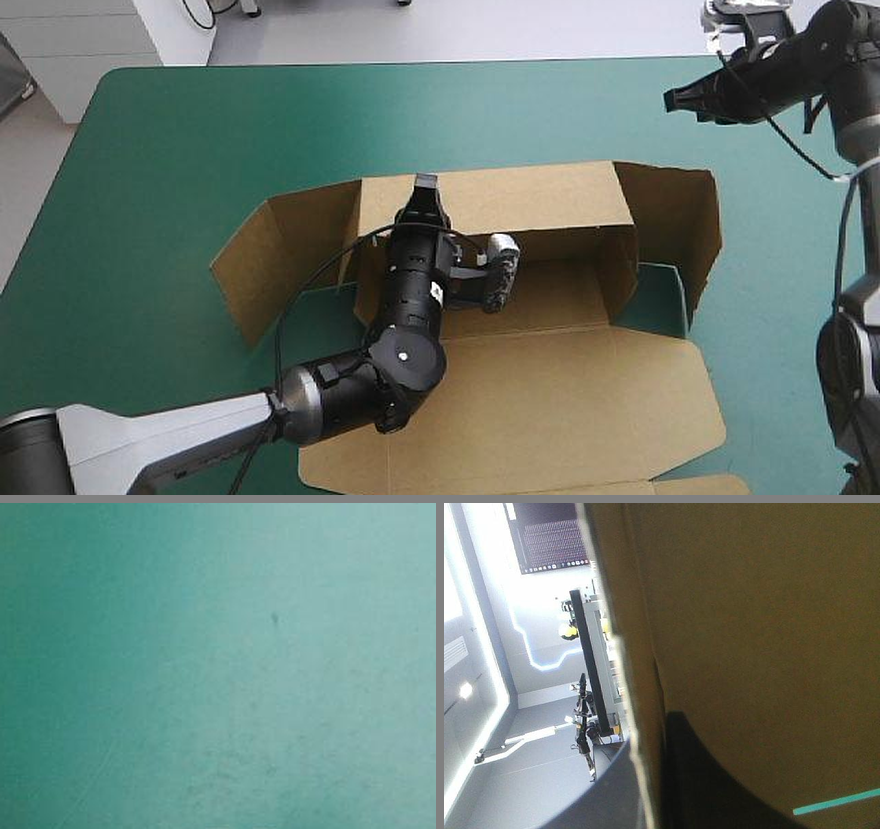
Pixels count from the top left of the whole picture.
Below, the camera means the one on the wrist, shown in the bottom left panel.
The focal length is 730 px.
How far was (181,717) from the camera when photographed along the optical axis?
12.88 inches

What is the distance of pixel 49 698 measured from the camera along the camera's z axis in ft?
1.103

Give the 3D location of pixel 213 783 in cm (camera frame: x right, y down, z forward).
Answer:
(-0.2, 5.2, 31.8)

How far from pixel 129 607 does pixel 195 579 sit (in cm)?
3.4

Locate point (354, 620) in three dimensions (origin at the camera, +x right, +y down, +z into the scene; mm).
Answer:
(62, -21, 331)

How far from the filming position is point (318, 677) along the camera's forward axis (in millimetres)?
325

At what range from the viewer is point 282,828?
31.0 cm

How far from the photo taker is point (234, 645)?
0.333 meters

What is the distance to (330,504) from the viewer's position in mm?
347

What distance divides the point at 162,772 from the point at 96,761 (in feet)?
0.098

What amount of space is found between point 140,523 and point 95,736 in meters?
0.105

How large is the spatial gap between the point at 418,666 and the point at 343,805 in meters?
0.071

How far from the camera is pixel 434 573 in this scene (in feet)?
1.093

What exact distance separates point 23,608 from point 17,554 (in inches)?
1.10

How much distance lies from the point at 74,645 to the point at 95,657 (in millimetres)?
12

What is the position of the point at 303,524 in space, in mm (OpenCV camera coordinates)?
(40, -67, 346)

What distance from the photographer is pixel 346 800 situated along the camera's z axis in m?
0.311

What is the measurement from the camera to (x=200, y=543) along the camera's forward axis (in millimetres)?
348
